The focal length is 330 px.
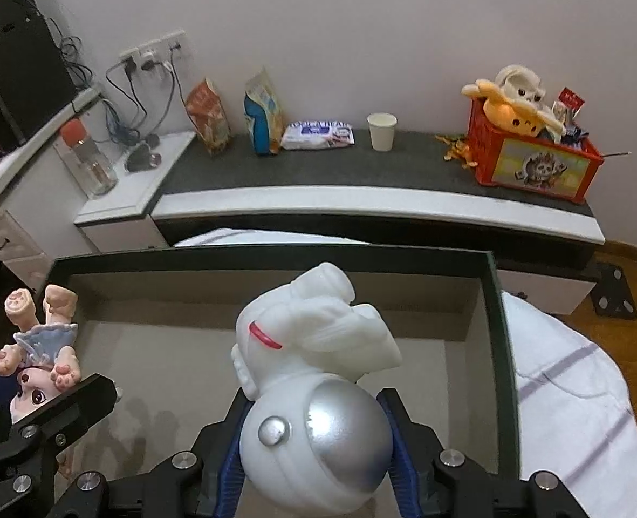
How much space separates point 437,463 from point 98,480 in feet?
0.282

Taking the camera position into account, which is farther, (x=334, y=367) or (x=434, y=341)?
(x=434, y=341)

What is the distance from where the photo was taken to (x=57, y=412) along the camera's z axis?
84 mm

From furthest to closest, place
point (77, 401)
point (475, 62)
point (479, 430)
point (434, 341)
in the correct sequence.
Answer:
point (475, 62) > point (434, 341) > point (479, 430) > point (77, 401)

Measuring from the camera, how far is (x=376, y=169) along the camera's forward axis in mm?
796

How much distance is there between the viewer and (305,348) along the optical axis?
92 millimetres

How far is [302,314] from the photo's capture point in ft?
0.305

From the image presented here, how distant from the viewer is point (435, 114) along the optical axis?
2.836 feet

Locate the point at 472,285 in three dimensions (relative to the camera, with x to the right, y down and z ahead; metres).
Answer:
(0.079, 0.011, 0.158)

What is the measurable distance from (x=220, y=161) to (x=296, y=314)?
2.965 ft

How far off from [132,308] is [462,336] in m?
0.219

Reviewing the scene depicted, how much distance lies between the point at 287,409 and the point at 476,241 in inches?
29.07

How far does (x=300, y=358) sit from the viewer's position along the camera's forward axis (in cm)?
9.2

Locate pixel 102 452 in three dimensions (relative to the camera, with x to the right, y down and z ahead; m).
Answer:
(-0.137, 0.115, 0.149)

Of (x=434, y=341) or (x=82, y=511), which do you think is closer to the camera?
(x=82, y=511)

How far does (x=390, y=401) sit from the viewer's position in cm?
9.9

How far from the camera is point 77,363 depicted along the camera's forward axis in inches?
4.34

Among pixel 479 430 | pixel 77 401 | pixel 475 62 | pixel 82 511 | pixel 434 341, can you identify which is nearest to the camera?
pixel 82 511

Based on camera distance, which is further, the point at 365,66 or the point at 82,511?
the point at 365,66

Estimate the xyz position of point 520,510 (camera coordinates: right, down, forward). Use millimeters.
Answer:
(49, 57, 51)

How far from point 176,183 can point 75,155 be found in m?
0.330

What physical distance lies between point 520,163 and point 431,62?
351 millimetres

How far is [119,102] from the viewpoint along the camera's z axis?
0.893 m
